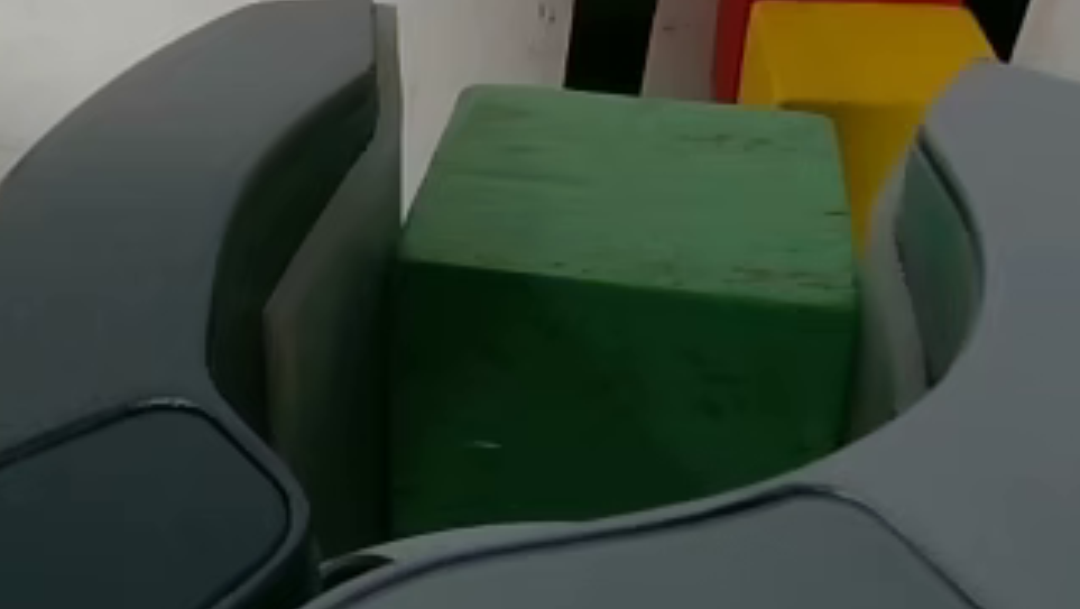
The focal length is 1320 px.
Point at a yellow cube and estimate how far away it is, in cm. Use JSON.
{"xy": [873, 68], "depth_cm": 22.4}
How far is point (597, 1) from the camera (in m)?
0.298
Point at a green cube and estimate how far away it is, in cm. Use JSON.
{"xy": [684, 371], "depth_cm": 11.2}
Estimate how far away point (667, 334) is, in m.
0.111
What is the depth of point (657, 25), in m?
0.299
